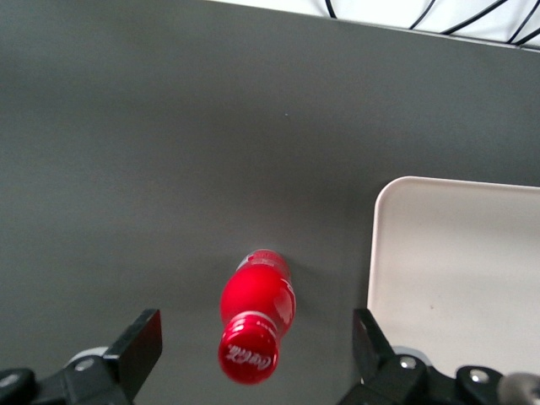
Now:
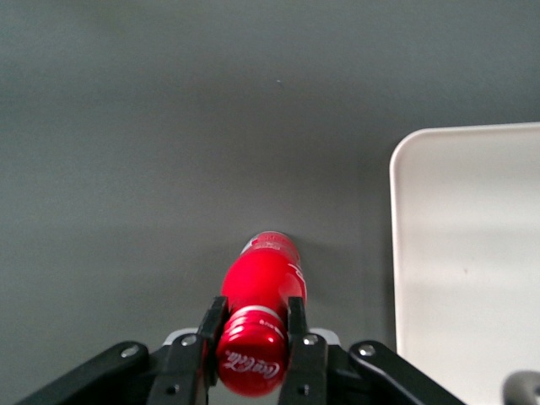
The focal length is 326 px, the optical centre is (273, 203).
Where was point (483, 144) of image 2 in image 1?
[459, 196]
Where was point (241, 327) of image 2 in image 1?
[242, 326]
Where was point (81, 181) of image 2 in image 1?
[91, 179]
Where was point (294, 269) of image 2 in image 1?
[286, 284]
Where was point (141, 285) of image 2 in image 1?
[133, 283]
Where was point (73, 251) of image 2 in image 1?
[73, 243]
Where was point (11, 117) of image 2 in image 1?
[35, 111]
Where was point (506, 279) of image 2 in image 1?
[466, 319]
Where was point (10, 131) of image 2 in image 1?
[32, 123]
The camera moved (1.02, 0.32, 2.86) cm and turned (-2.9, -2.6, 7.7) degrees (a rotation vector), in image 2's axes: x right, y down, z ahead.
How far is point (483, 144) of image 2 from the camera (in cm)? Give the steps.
Match in image 1: (459, 196)
Lens distortion: small
With the camera's turn undone = (459, 196) rotated by (2.9, 2.6, -7.7) degrees = (476, 152)
Parallax in y = 152 - 144 = 8 px, too small to triangulate
Estimated depth ≈ 29.4 cm
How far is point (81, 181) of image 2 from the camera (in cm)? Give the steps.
Match in image 1: (91, 179)
Lens distortion: small
With the camera's turn undone = (91, 179) rotated by (2.9, 2.6, -7.7) degrees = (107, 186)
Parallax in x = 107 - 81 = 26 px
Pixels from centre = 107 - 273 = -166 px
Depth = (focal length × move right - pixels from centre × move ahead) / parallax = (326 × 1.02 - (-166) × 2.86) / 26 = (332.52 - (-474.76)) / 26 = 807.28 / 26 = 31.0 cm
